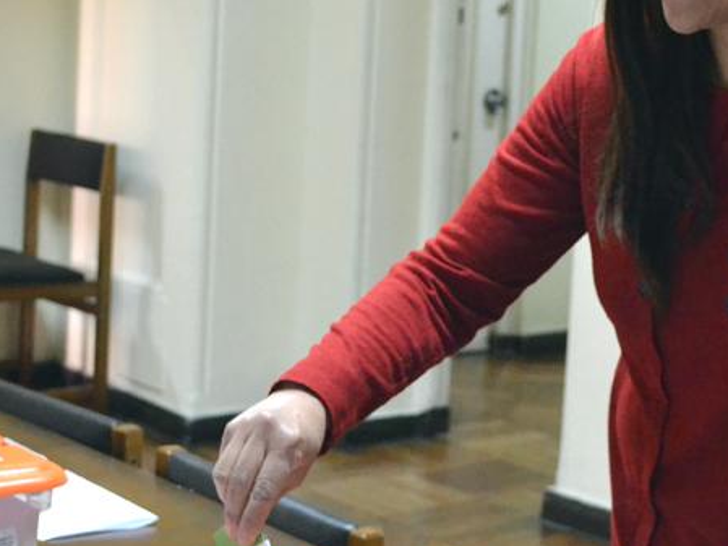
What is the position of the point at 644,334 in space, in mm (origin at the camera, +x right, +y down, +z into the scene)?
(252, 55, 1598)

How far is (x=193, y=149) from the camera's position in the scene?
532cm

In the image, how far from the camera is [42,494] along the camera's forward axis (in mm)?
1703

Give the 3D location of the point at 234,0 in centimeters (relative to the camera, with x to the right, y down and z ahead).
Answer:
(-38, -80, 527)

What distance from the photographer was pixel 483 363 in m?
6.86

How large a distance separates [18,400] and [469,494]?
2681 mm

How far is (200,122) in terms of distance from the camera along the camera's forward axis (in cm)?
529

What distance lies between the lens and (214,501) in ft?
6.92

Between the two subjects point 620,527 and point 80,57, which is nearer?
point 620,527

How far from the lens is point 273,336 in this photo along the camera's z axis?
5570 mm

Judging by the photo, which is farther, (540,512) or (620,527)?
(540,512)

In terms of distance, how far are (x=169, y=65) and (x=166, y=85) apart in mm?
62

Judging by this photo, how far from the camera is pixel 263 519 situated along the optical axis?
4.89 feet

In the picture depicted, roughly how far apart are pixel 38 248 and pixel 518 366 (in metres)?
1.95

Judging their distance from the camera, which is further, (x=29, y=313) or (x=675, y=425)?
(x=29, y=313)

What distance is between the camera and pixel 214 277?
5398mm

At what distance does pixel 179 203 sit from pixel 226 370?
529mm

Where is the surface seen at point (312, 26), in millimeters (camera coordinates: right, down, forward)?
(-159, -756, 5469)

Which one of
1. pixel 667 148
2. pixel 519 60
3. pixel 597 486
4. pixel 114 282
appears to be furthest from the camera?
pixel 519 60

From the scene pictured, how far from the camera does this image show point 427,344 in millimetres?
1701

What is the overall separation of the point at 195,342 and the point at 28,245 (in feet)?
2.51

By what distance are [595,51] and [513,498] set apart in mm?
3442

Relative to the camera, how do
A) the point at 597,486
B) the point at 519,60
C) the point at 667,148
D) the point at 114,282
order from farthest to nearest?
the point at 519,60 → the point at 114,282 → the point at 597,486 → the point at 667,148
